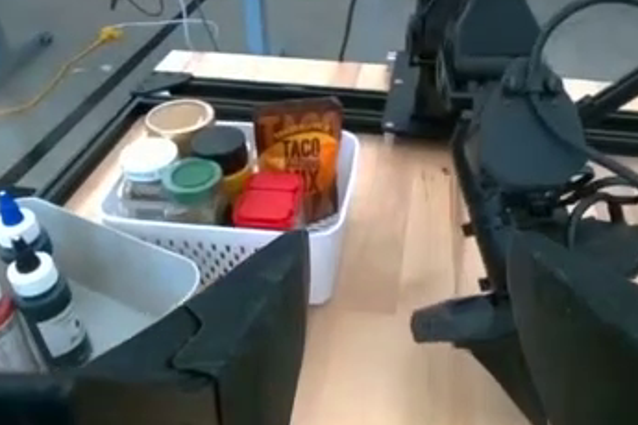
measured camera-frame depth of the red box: 47.1 cm
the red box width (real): 5.2 cm
